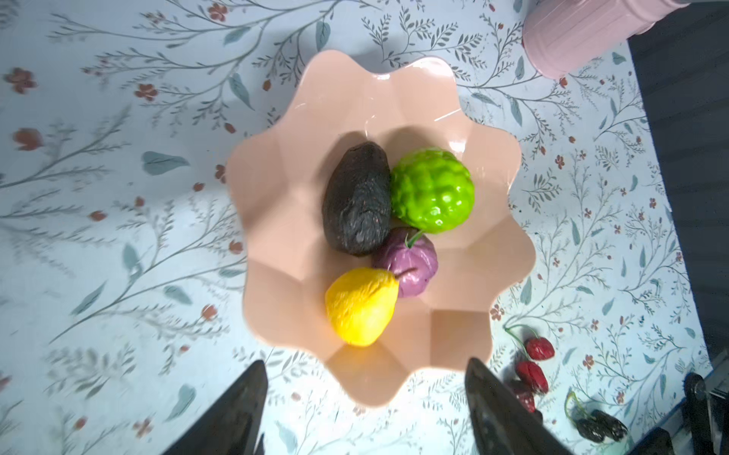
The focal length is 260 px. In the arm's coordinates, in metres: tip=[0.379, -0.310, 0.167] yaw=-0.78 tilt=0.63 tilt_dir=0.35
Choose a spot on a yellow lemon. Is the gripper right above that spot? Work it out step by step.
Yellow lemon: at (360, 297)
Where the gripper would land: (319, 310)
Error right in the image ≈ 0.023 m
Error up in the image ≈ 0.013 m
Image right, in the arm's axes = (cos(yaw), sin(yaw)) = (cos(-0.78), sin(-0.78)) = (0.711, -0.703)
Image up, in the arm's axes = (-sin(yaw), cos(yaw)) = (0.703, 0.711)
Move = error right * image right + error up * image up = 0.023 * (0.711, -0.703) + 0.013 * (0.703, 0.711) = (0.025, -0.007) m
New position = tip + move = (0.379, -0.310) + (0.025, -0.007) = (0.404, -0.317) m
Length of the move = sqrt(0.025^2 + (-0.007)^2) = 0.026 m
Lined up (within 0.02 m)? 0.026 >= 0.02, so no
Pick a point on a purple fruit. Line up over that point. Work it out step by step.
Purple fruit: at (411, 262)
Where the gripper would land: (319, 310)
Error right in the image ≈ 0.069 m
Error up in the image ≈ 0.034 m
Image right, in the arm's axes = (cos(yaw), sin(yaw)) = (cos(-0.78), sin(-0.78)) = (0.711, -0.703)
Image up, in the arm's axes = (-sin(yaw), cos(yaw)) = (0.703, 0.711)
Move = error right * image right + error up * image up = 0.069 * (0.711, -0.703) + 0.034 * (0.703, 0.711) = (0.073, -0.024) m
New position = tip + move = (0.379, -0.310) + (0.073, -0.024) = (0.452, -0.334) m
Length of the move = sqrt(0.073^2 + (-0.024)^2) = 0.077 m
Lined up already (within 0.02 m)? 0.077 >= 0.02, so no
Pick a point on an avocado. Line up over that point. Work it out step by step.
Avocado: at (355, 207)
Where the gripper would land: (319, 310)
Error right in the image ≈ 0.023 m
Error up in the image ≈ 0.073 m
Image right, in the arm's axes = (cos(yaw), sin(yaw)) = (cos(-0.78), sin(-0.78)) = (0.711, -0.703)
Image up, in the arm's axes = (-sin(yaw), cos(yaw)) = (0.703, 0.711)
Move = error right * image right + error up * image up = 0.023 * (0.711, -0.703) + 0.073 * (0.703, 0.711) = (0.068, 0.036) m
New position = tip + move = (0.379, -0.310) + (0.068, 0.036) = (0.447, -0.274) m
Length of the move = sqrt(0.068^2 + 0.036^2) = 0.077 m
Lined up already (within 0.02 m)? 0.077 >= 0.02, so no
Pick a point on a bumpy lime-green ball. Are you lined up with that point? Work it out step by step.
Bumpy lime-green ball: at (431, 185)
Where the gripper would land: (319, 310)
Error right in the image ≈ 0.077 m
Error up in the image ≈ 0.089 m
Image right, in the arm's axes = (cos(yaw), sin(yaw)) = (cos(-0.78), sin(-0.78)) = (0.711, -0.703)
Image up, in the arm's axes = (-sin(yaw), cos(yaw)) = (0.703, 0.711)
Move = error right * image right + error up * image up = 0.077 * (0.711, -0.703) + 0.089 * (0.703, 0.711) = (0.117, 0.009) m
New position = tip + move = (0.379, -0.310) + (0.117, 0.009) = (0.496, -0.301) m
Length of the move = sqrt(0.117^2 + 0.009^2) = 0.117 m
Lined up (within 0.02 m)? 0.117 >= 0.02, so no
